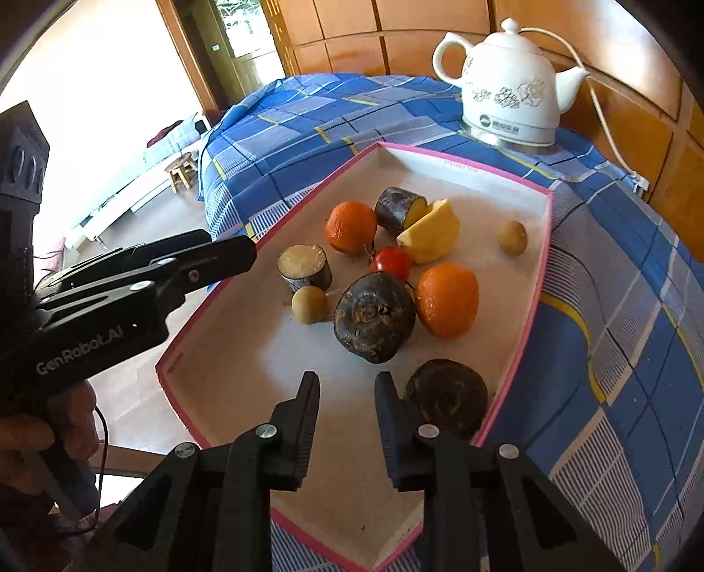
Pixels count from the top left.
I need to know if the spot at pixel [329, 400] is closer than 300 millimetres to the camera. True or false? true
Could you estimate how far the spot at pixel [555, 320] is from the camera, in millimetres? The depth is 132 millimetres.
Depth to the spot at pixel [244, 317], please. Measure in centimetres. The depth is 19.5 centimetres.
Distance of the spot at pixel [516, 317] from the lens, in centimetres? About 15.1 centimetres from the camera.
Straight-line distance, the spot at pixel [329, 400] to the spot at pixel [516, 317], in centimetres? 13.0 centimetres or so.
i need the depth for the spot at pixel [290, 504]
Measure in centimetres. Estimated at 12.0 centimetres.
